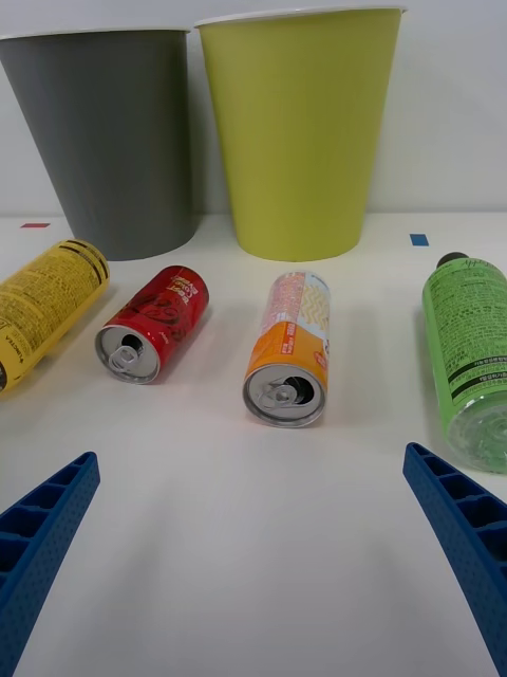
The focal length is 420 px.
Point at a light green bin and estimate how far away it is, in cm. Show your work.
Pixel: (298, 127)
Edge pixels: (300, 13), (314, 260)
Size in the image = √((314 − 300)² + (260 − 13)²) = 247 px
True size ≈ 22.8 cm
Distance from the camera = focal length × true size / size in the image = 420 × 22.8 / 247 = 38.8 cm
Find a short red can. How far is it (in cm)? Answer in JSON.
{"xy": [152, 319], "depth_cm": 30.3}
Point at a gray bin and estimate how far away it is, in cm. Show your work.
Pixel: (110, 139)
Edge pixels: (92, 32), (109, 259)
Size in the image = √((109 − 92)² + (259 − 32)²) = 228 px
True size ≈ 22.8 cm
Distance from the camera = focal length × true size / size in the image = 420 × 22.8 / 228 = 42.0 cm
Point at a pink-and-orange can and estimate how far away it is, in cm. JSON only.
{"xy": [290, 347], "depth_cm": 25.6}
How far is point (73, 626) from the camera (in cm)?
18.2
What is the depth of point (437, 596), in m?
0.183
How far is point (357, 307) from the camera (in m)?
0.389
